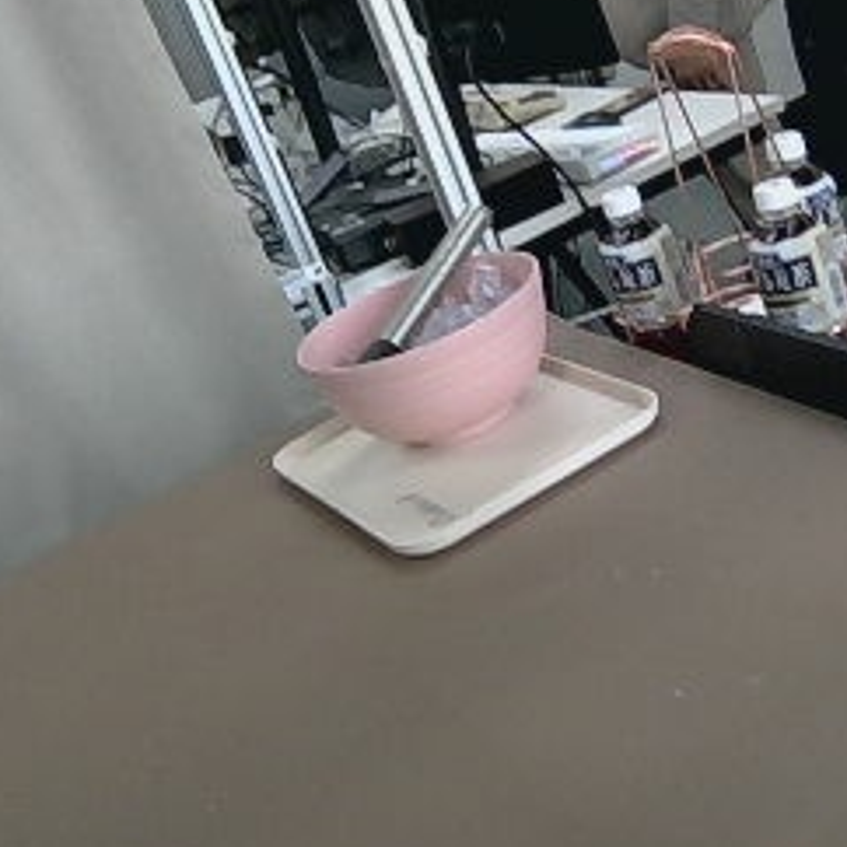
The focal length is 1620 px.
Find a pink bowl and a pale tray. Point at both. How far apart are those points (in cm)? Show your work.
Pink bowl: pixel (442, 390), depth ≈ 117.7 cm
Pale tray: pixel (418, 495), depth ≈ 115.6 cm
Gap in the image plane ≈ 7.6 cm
Depth gap = 117.7 − 115.6 = 2.1 cm
Straight-line distance = √(gap in the image plane² + depth gap²) = √(7.6² + 2.1²) = 7.9 cm
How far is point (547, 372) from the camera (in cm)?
128.3
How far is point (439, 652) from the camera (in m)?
0.942
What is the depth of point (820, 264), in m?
1.172
